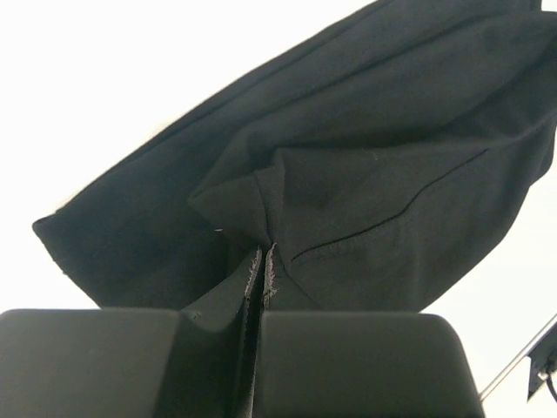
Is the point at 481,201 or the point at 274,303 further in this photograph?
the point at 481,201

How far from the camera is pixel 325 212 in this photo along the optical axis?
0.617 feet

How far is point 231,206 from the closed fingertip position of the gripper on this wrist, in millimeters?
24

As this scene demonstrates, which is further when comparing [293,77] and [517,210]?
[517,210]

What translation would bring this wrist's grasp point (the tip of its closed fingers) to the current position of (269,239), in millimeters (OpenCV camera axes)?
(2, -4, 11)

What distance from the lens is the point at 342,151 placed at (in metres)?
0.180

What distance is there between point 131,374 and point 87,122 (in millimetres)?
123

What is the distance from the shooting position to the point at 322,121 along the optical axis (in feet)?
0.564

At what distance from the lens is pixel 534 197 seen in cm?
31.5

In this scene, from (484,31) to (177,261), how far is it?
22.5 cm

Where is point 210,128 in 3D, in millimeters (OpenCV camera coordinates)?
(-30, -36, 148)

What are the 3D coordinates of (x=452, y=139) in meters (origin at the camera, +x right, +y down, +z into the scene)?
(0.111, -0.046, 0.216)

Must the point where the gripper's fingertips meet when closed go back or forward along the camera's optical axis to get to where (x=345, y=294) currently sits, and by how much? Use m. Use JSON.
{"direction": "forward", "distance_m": 0.063}

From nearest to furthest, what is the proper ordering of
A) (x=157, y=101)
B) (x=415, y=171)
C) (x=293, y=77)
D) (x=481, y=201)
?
1. (x=157, y=101)
2. (x=293, y=77)
3. (x=415, y=171)
4. (x=481, y=201)

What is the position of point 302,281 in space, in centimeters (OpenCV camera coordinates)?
(1.3, 3.9, 19.1)

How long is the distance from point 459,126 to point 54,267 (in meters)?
0.240

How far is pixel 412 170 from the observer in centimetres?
20.9

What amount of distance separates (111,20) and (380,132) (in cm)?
14.0

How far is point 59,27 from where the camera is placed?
115 millimetres

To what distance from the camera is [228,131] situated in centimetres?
15.3

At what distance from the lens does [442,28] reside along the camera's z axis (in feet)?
0.638

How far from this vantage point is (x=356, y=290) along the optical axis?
0.709ft

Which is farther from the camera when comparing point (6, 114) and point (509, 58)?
point (509, 58)

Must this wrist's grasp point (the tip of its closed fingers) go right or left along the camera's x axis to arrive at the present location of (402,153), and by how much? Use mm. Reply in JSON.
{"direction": "right", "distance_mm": 78}

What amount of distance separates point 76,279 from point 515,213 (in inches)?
12.06

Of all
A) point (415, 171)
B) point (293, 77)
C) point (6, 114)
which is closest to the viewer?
point (6, 114)
